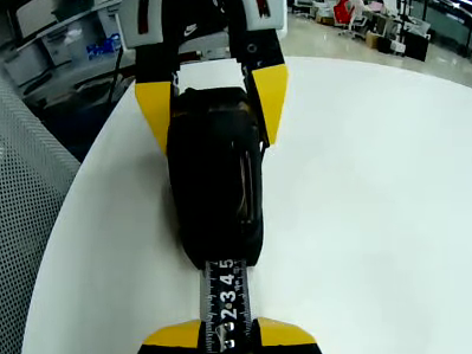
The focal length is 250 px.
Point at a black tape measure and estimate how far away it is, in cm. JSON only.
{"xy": [228, 307], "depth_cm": 11.6}
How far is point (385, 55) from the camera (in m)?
2.82
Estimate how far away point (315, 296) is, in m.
0.13
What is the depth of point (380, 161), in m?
0.21
